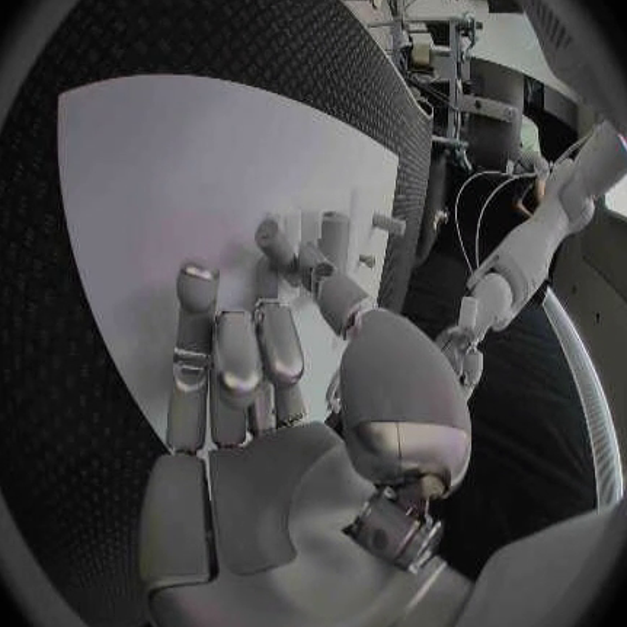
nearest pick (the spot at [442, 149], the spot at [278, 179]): the spot at [278, 179]
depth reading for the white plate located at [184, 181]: 0.08 meters
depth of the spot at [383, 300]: 0.44 meters
